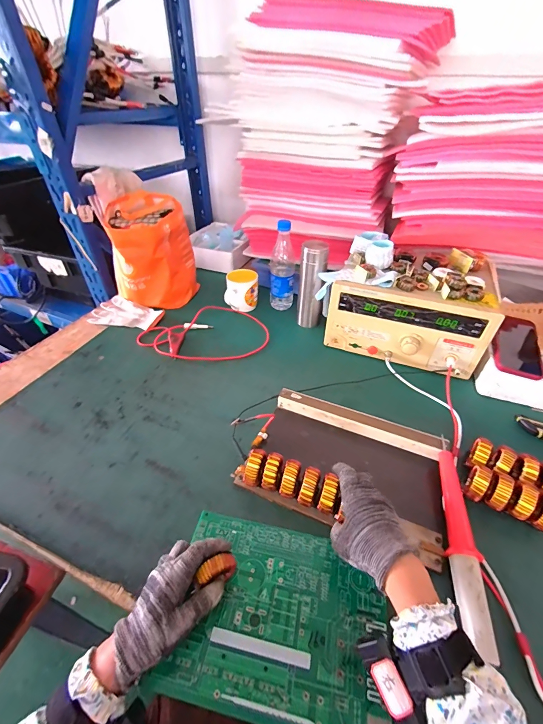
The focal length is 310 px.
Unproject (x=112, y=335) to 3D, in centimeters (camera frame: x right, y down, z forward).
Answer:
(-39.2, -6.6, 77.4)

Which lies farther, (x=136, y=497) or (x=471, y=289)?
(x=471, y=289)

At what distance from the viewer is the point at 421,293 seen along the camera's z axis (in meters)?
0.623

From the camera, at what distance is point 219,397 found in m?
0.622

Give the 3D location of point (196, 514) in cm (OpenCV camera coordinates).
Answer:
(-10.9, 22.2, 45.5)

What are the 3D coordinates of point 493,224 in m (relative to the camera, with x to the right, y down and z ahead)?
(0.492, -0.304, 0.694)

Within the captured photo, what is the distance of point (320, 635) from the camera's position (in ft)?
1.158

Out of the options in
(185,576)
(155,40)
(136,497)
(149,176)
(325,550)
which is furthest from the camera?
(155,40)

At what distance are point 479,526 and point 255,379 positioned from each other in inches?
17.66

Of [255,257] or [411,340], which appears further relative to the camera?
[255,257]

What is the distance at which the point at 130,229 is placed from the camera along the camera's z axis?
69.7 cm

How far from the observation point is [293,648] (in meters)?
0.346

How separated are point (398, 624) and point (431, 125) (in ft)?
2.800

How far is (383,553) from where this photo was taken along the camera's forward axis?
0.323 meters

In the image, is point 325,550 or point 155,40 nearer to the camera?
point 325,550

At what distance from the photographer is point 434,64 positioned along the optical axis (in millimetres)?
785

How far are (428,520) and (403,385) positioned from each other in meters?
0.270

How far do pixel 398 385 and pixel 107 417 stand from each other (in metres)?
0.577

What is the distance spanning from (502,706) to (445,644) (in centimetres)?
4.8

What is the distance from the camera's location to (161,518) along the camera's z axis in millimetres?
451

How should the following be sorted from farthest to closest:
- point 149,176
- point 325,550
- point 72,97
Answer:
1. point 149,176
2. point 72,97
3. point 325,550

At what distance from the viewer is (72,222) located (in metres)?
0.791

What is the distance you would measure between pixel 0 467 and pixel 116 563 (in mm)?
267
